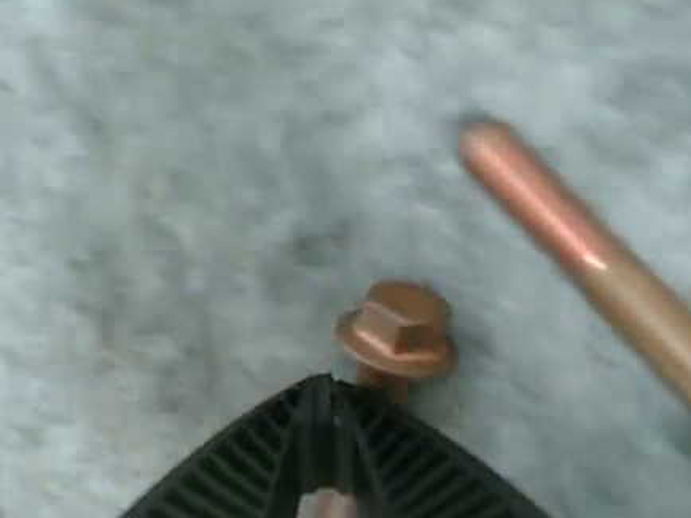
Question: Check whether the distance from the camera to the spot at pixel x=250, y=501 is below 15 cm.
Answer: Yes.

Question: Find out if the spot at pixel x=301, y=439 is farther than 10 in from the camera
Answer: No.

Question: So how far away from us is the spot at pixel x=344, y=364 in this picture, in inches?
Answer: 5.8 in.

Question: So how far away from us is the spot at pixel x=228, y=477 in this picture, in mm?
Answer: 100 mm.

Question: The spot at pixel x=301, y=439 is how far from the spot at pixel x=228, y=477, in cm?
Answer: 1.7 cm.

